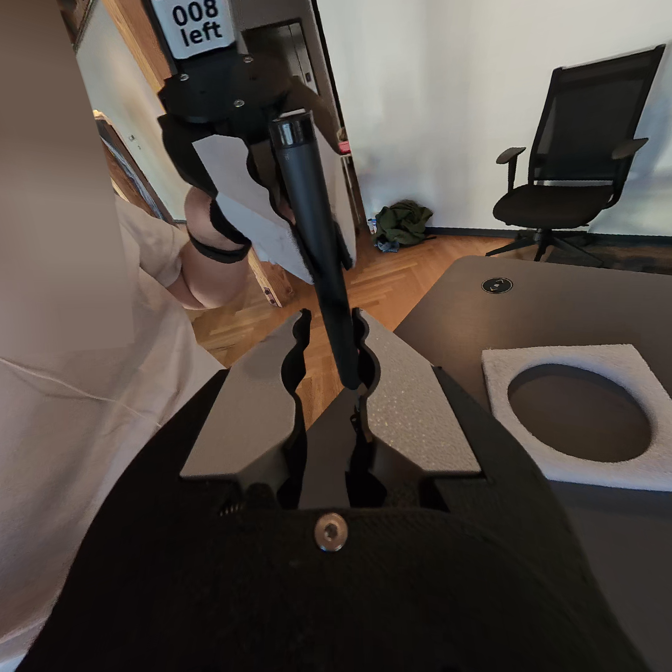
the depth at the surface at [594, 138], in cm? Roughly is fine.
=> About 156 cm from the camera.
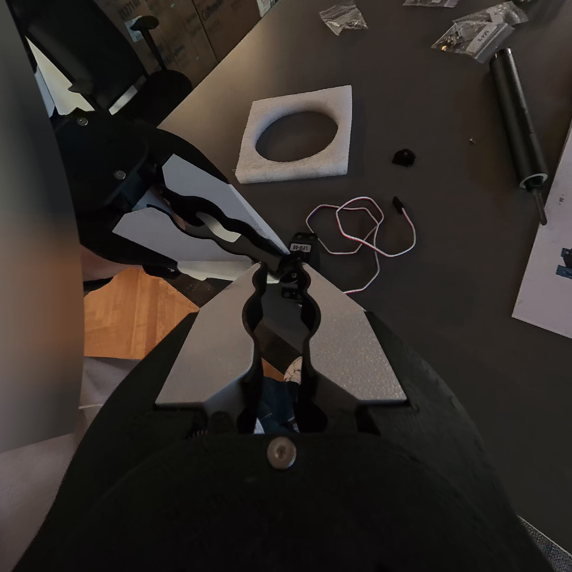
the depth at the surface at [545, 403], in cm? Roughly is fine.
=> About 15 cm from the camera.
